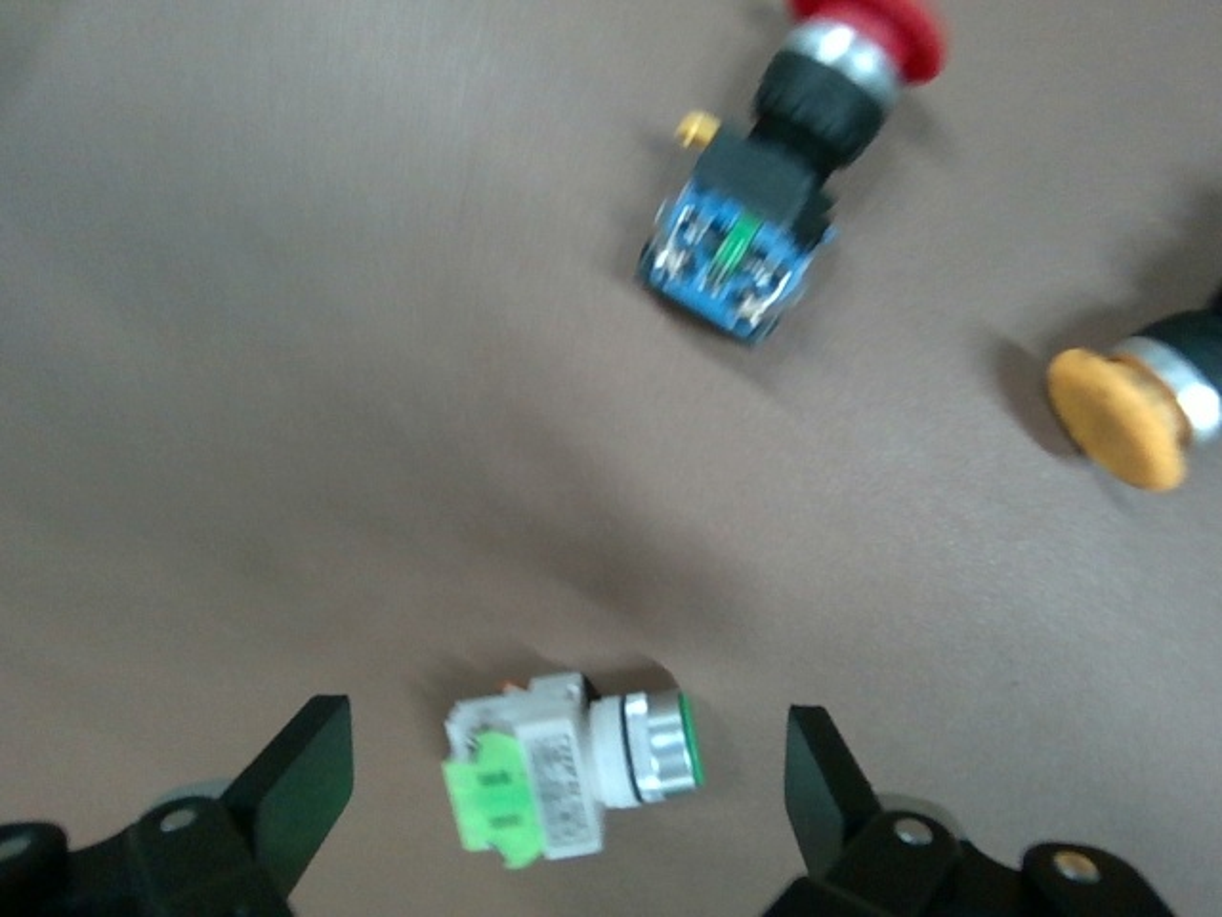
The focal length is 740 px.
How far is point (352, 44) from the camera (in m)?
0.188
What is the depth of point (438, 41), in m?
0.187
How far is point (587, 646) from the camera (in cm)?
20.5
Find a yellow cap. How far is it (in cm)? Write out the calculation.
Pixel: (1114, 405)
Opposite edges: (1060, 354), (1183, 477)
Apparent size = √((1183 − 1060)² + (477 − 354)²) = 174 px
True size ≈ 3.7 cm
Distance = focal length × true size / apparent size = 740 × 3.7 / 174 = 15.7 cm
